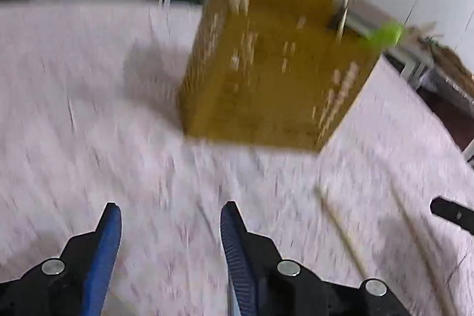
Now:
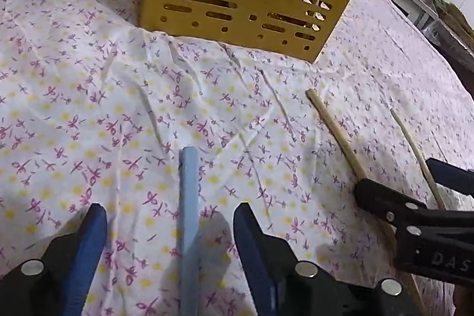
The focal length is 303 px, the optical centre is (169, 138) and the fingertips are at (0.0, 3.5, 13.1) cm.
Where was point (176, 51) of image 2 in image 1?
[217, 163]
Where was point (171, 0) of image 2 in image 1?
[213, 116]
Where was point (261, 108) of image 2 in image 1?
[280, 204]
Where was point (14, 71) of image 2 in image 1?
[98, 182]
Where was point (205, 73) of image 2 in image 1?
[239, 182]
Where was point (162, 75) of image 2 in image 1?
[209, 185]
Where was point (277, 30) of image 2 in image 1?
[292, 131]
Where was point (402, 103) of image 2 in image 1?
[391, 176]
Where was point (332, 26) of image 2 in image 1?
[336, 124]
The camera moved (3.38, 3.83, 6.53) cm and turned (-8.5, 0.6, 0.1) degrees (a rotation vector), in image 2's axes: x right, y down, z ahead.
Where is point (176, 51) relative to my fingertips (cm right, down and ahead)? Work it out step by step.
Same point in image 1: (217, 163)
Lens distortion: small
Corrected for the turn = (217, 163) rotated by (8.5, -0.6, -0.1) degrees = (214, 118)
Shift in y = 118 - 51 = 67 px
Pixels from centre = 118 - 138 = -20 px
Depth = (focal length * move down - pixels from centre * move ahead) / shift = (303 * 3.83 - (-20) * 6.53) / 67 = (1160.49 - (-130.6)) / 67 = 1291.09 / 67 = 19.3 cm
Right of the camera ≈ 0.5 cm
Down from the camera ≈ -5.7 cm
From the fingertips = (right, down, depth) - fingertips = (0.5, -5.7, 19.3) - (0.0, 3.5, 13.1) = (0.5, -9.2, 6.2) cm
If I closed now, would that point be between the fingertips? no
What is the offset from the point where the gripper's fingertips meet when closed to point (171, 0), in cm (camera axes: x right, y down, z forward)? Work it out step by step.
Same point in image 1: (213, 116)
Lens distortion: too large to triangulate
Depth by eye ≈ 18.8 cm
Right of the camera ≈ 0.1 cm
Down from the camera ≈ -9.2 cm
From the fingertips = (right, down, depth) - fingertips = (0.1, -9.2, 18.8) - (0.0, 3.5, 13.1) = (0.1, -12.7, 5.7) cm
If I closed now, would that point be between the fingertips? no
